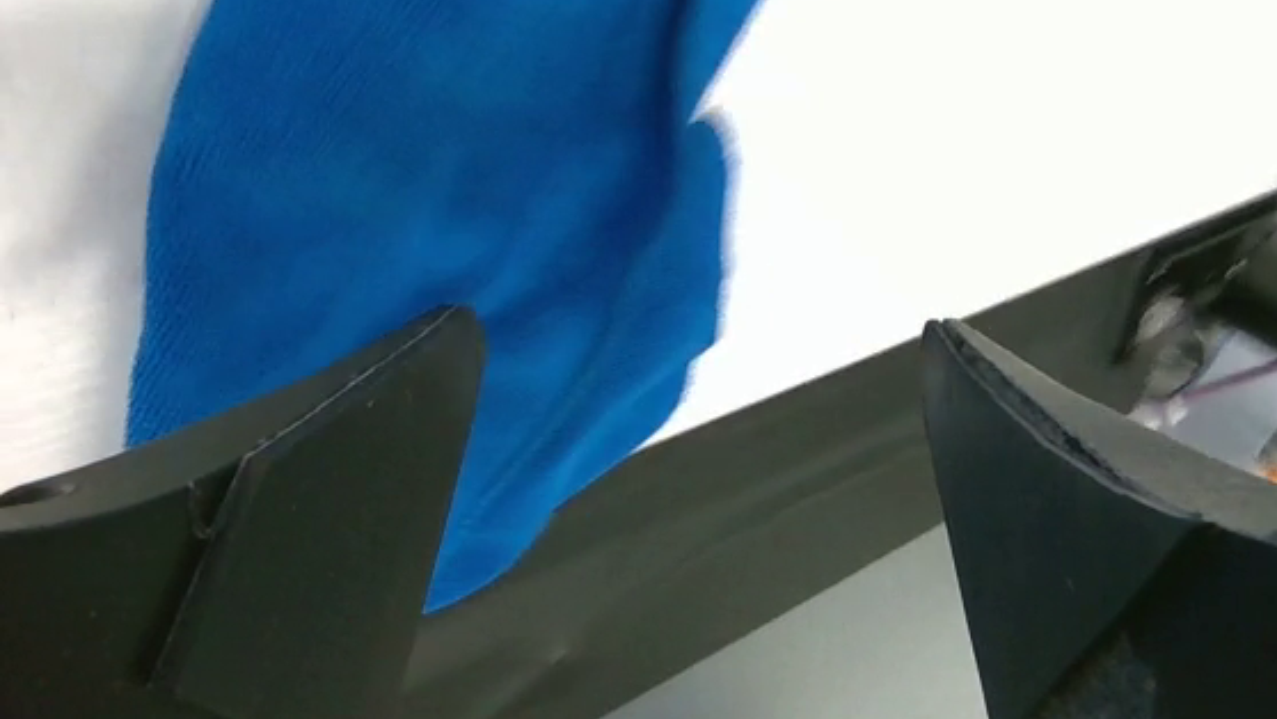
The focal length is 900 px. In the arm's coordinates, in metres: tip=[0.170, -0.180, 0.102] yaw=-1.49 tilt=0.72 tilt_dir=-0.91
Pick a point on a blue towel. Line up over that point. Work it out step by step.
Blue towel: pixel (454, 60)
Spot straight below the gripper: (503, 163)
Offset right in the picture: about -0.009 m
Offset up in the picture: about 0.027 m
Picture right, in the arm's axes = (cos(yaw), sin(yaw)) = (cos(-1.49), sin(-1.49)) = (0.081, -0.997)
Picture up, in the arm's axes = (-sin(yaw), cos(yaw)) = (0.997, 0.081)
Move = offset right * picture right + offset up * picture up = -0.009 * (0.081, -0.997) + 0.027 * (0.997, 0.081) = (0.026, 0.011) m
Goal = tip + move = (0.170, -0.180) + (0.026, 0.011) = (0.196, -0.169) m
Distance to move = sqrt(0.026^2 + 0.011^2) = 0.028 m
Lined up to begin with (within 0.02 m)? 0.028 >= 0.02, so no
